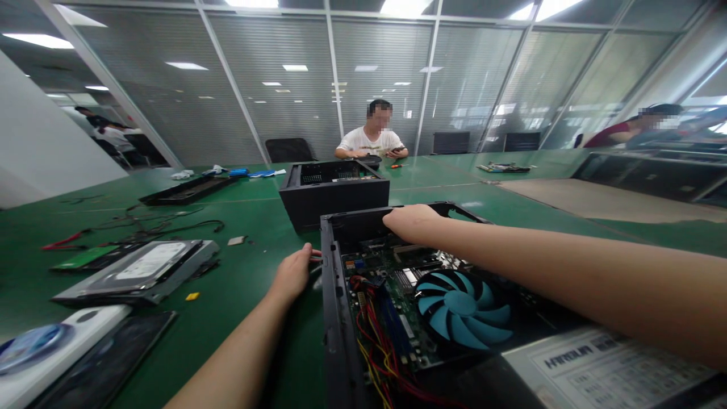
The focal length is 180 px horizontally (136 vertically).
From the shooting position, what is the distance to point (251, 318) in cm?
23.6

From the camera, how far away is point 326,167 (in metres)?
0.751

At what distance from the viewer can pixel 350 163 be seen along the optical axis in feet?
2.543

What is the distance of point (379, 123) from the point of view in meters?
1.476

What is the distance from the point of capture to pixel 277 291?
26.7cm

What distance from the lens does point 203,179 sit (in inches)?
39.25

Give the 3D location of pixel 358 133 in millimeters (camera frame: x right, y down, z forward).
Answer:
(-67, -880, 1520)

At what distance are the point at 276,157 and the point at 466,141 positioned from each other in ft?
8.267

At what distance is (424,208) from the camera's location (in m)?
0.274

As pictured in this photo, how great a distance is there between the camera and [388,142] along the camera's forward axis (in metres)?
1.583

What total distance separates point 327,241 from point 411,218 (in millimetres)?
131

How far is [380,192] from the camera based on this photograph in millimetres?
475

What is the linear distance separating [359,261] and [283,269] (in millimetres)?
150

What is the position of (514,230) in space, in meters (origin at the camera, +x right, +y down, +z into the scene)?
(0.157, 0.028, 0.188)

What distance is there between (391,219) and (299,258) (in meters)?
0.182

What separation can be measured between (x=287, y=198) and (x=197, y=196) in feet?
2.225

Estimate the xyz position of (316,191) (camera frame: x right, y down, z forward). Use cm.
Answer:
(-12.1, -6.3, 43.3)
